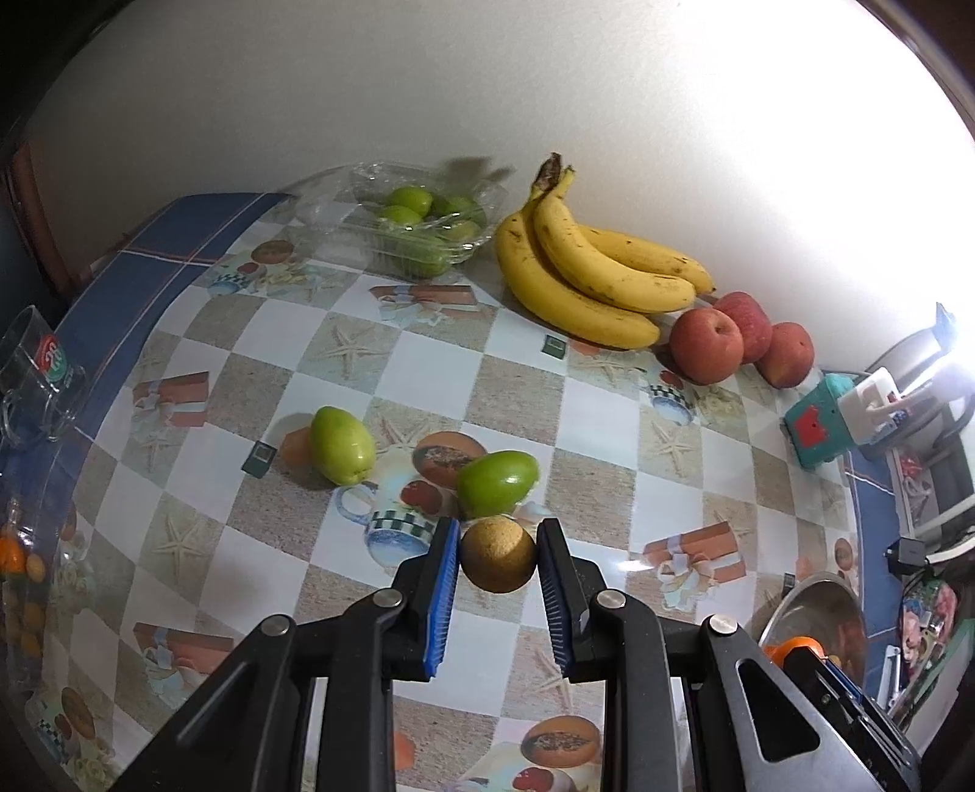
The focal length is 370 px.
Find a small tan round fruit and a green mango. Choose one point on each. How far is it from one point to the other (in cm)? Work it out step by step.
Small tan round fruit: pixel (499, 554), depth ≈ 10.7 cm
Green mango: pixel (499, 479), depth ≈ 20.9 cm
Gap across the image ≈ 0.9 cm
Depth gap = 20.9 - 10.7 = 10.2 cm
Straight-line distance = √(gap across the image² + depth gap²) = √(0.9² + 10.2²) = 10.2 cm
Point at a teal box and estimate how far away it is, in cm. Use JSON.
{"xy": [814, 421], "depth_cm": 28.6}
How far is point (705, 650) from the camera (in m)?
0.06
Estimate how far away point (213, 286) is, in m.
0.27
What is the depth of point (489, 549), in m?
0.11
